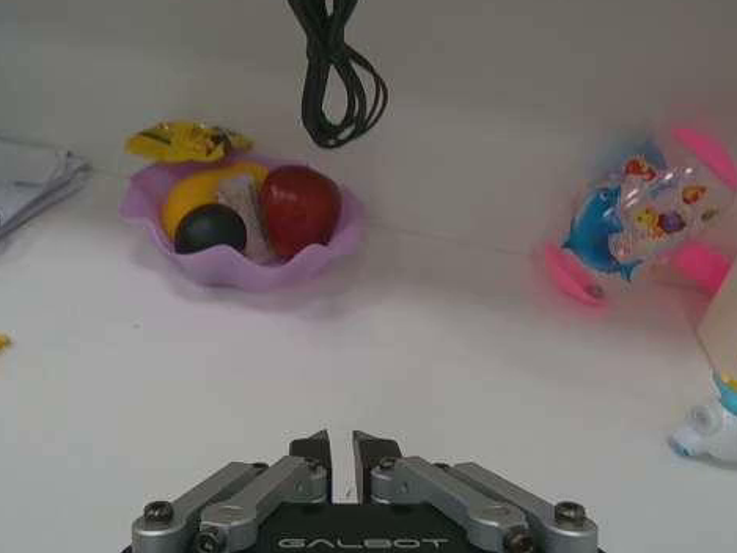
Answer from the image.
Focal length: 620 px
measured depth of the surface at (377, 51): 23.5 inches.
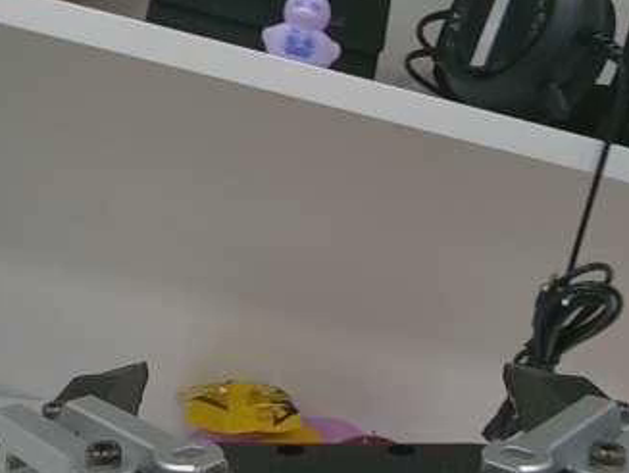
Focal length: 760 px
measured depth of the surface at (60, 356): 25.9 inches.
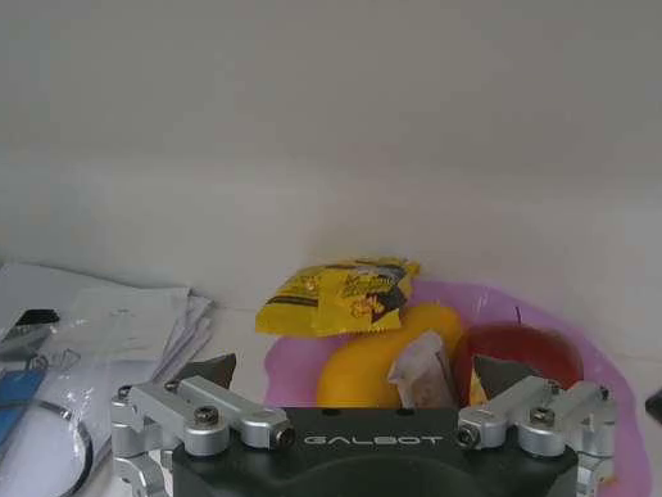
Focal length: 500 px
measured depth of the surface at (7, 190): 18.1 inches.
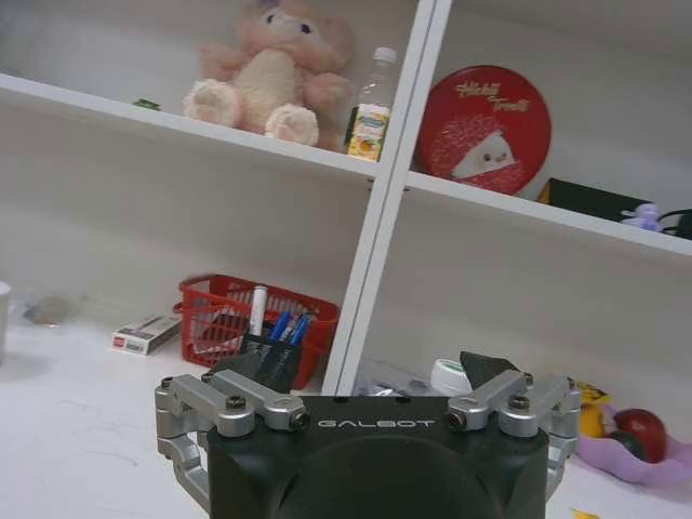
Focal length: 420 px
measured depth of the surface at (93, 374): 21.4 inches.
